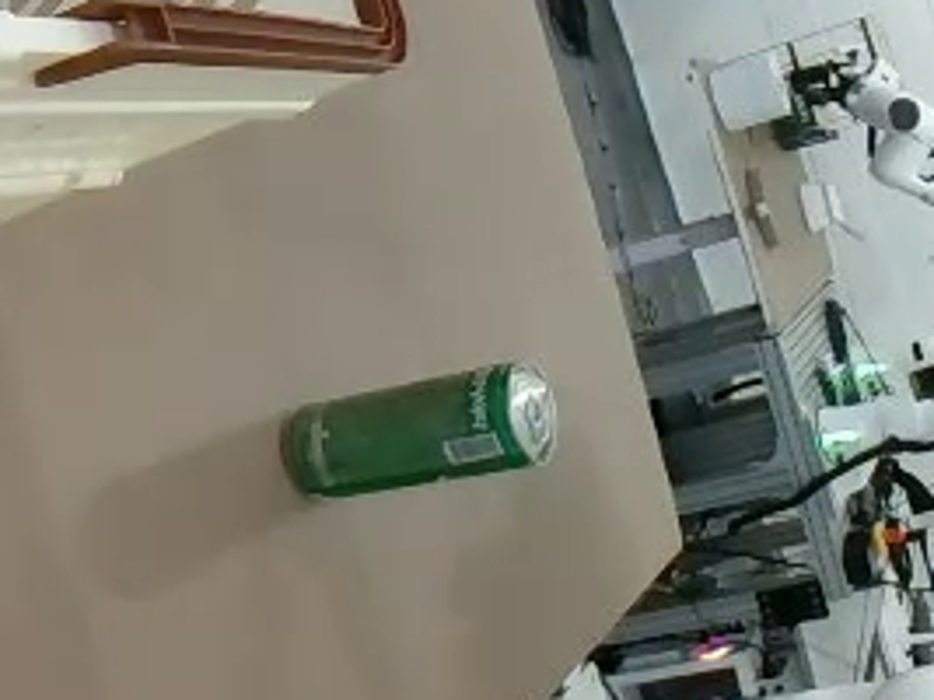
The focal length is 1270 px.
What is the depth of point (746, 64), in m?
2.771
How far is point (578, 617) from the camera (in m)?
1.005
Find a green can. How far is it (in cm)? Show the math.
Location: (484, 421)
Opposite edges: (283, 454), (556, 408)
Size in pixels = sqrt((556 - 283)^2 + (454 - 408)^2) = 277 px
Real size: about 14.7 cm
Distance = focal length * real size / size in pixels = 1270 * 14.7 / 277 = 67.4 cm
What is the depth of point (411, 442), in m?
0.641
